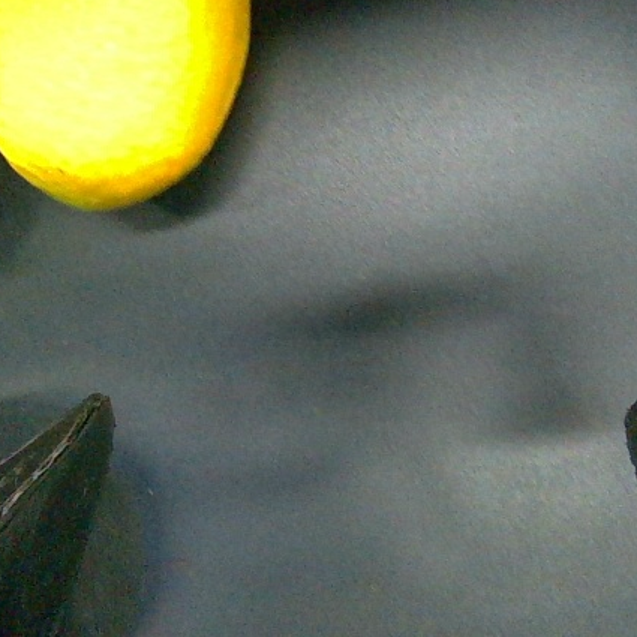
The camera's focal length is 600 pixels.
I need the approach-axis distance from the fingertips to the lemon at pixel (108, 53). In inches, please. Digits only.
2.1
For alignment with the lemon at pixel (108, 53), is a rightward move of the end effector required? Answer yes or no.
no
